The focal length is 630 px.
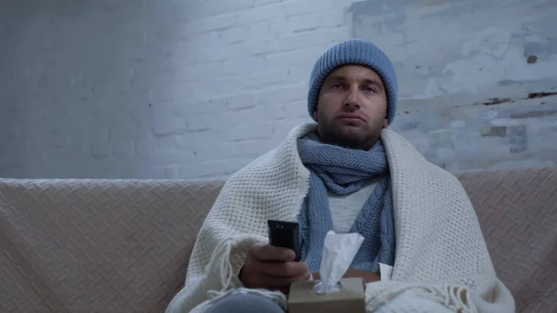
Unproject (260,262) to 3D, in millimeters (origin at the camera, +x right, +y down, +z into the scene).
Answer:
(-32, 188, 1123)

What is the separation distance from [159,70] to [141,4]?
1.04ft

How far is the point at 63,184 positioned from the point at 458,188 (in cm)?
108

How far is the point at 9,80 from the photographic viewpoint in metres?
2.89

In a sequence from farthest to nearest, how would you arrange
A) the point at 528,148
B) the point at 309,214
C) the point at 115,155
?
the point at 115,155, the point at 528,148, the point at 309,214

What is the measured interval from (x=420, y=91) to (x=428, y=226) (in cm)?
98

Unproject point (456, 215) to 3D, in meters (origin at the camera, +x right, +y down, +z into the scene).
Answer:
(0.39, 0.13, 1.40)

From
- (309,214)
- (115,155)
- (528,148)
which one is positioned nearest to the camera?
(309,214)

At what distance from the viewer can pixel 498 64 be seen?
214 cm

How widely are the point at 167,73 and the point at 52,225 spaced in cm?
107

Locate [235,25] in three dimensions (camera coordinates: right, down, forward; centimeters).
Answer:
(-17, -53, 255)

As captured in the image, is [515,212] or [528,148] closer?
[515,212]

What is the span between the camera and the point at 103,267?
1656mm

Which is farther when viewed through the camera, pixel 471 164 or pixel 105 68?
pixel 105 68

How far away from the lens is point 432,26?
2227mm

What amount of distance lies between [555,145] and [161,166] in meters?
1.50

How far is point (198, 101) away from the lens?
8.42 ft

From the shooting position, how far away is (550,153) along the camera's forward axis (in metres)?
2.06

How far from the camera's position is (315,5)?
242 centimetres

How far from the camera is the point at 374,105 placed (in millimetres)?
1587

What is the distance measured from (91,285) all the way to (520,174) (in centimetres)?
114

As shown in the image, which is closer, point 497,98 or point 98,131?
point 497,98

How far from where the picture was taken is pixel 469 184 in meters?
1.65
